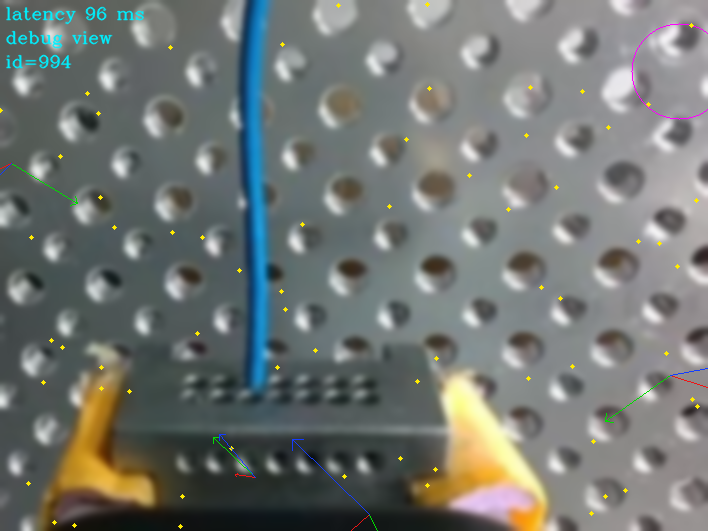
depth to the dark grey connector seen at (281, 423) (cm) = 11.4
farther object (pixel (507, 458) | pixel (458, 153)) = pixel (458, 153)
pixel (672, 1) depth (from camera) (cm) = 20.1
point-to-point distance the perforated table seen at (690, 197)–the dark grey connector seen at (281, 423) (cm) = 13.4
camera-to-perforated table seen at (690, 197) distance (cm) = 21.4
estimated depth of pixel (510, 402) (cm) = 23.2
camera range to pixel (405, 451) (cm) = 11.5
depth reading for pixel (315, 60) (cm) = 20.5
